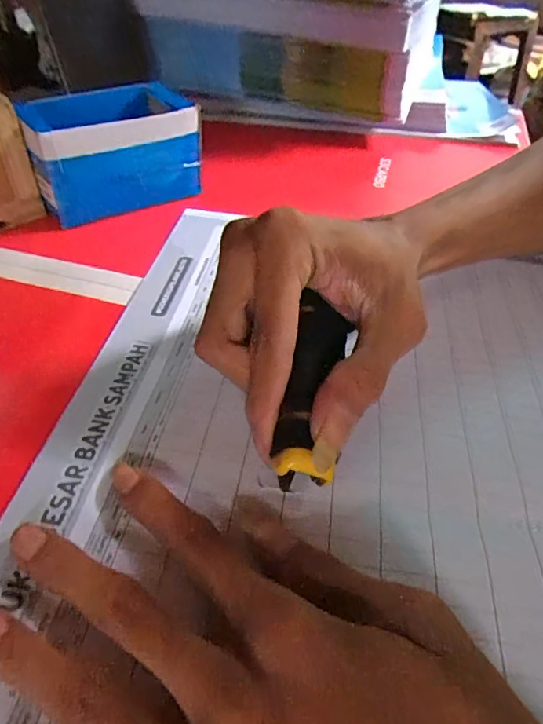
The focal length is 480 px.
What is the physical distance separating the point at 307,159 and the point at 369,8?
0.416 ft

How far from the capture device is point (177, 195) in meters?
0.37

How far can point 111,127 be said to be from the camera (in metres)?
0.31

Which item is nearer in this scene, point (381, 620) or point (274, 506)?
point (381, 620)

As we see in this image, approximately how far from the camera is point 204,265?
0.31 metres

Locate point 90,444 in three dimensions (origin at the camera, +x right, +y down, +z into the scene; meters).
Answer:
(-0.079, 0.036, 0.206)

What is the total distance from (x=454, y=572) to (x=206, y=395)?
0.421 feet

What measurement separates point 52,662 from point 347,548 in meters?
0.10

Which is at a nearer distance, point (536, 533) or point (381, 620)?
point (381, 620)

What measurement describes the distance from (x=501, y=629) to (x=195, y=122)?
34.7 centimetres

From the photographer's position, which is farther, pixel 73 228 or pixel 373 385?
pixel 73 228

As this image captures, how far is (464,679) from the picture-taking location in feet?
0.41

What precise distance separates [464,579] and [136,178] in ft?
1.05

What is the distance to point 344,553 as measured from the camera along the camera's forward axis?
17.8 cm

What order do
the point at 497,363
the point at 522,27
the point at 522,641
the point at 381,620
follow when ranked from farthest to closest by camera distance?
the point at 522,27
the point at 497,363
the point at 522,641
the point at 381,620

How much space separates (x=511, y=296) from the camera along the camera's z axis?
12.16 inches

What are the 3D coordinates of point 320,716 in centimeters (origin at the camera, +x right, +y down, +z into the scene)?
(1.2, 8.8, 11.7)

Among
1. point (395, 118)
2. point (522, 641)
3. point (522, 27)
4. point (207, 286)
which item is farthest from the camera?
point (522, 27)

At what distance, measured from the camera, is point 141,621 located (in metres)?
0.14

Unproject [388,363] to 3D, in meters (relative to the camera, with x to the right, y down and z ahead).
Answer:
(0.045, 0.001, 0.186)

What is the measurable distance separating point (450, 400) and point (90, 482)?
0.17 meters

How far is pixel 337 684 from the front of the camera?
0.12 metres

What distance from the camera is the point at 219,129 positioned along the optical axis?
19.55 inches
